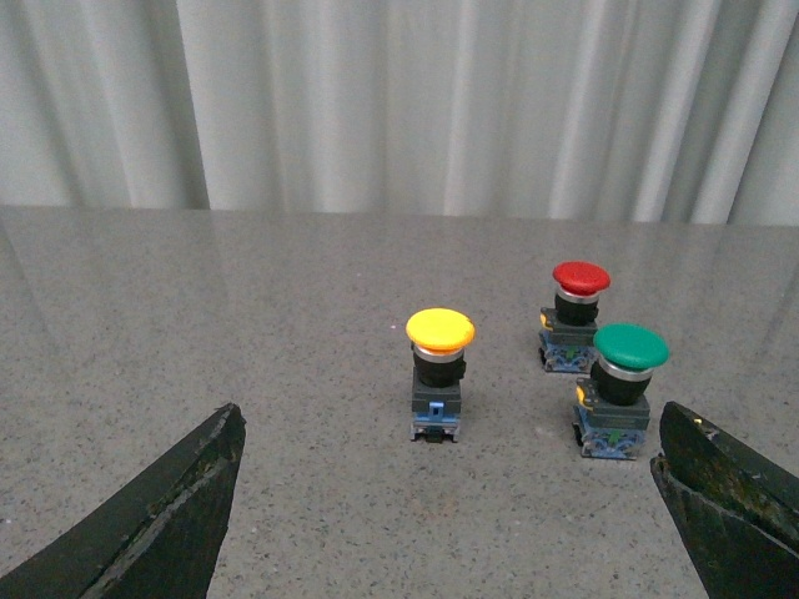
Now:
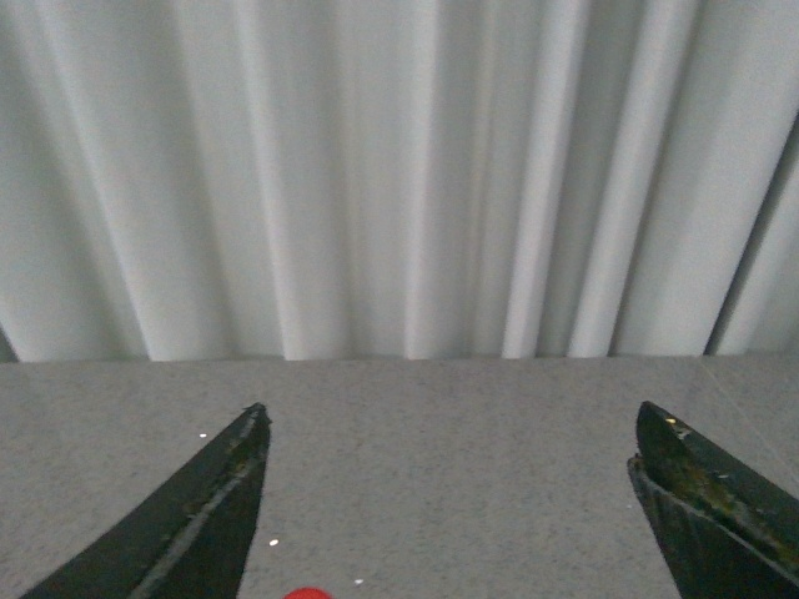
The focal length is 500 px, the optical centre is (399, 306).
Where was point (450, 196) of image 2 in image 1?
[613, 54]
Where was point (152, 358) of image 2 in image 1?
[327, 207]
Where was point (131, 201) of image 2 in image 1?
[342, 47]
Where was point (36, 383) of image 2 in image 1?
[234, 218]
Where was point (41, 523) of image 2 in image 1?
[288, 284]
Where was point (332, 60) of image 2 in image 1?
out of view
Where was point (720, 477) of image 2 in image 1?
on the gripper
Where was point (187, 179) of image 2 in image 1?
[386, 33]
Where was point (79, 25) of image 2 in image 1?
out of view
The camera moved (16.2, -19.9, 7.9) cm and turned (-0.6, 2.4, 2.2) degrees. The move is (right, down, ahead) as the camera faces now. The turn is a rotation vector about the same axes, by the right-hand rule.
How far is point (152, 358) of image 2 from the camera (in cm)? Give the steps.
Match in image 1: (327, 207)
Lens distortion: small
With the camera's turn undone = (327, 207) rotated by (0.6, -2.4, -2.2) degrees = (301, 204)
Shift in y = 204 - 358 = -154 px
Pixels from centre = 204 - 306 = -102 px
Depth = (focal length · move down - pixels from centre · move ahead) / shift = (500 · (-19.9) - (-102) · 7.9) / (-154) = (-9950 - (-805.8)) / (-154) = -9144.2 / (-154) = 59.4 cm
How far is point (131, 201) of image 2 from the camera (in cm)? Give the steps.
Match in image 1: (342, 47)
Lens distortion: small
With the camera's turn undone = (342, 47) rotated by (0.6, -2.4, -2.2) degrees = (310, 42)
Shift in x = 310 - 131 = 179 px
Pixels from centre = 310 - 399 = -89 px
Depth = (focal length · move right - pixels from centre · move ahead) / shift = (500 · 16.2 - (-89) · 7.9) / 179 = (8100 - (-703.1)) / 179 = 8803.1 / 179 = 49.2 cm
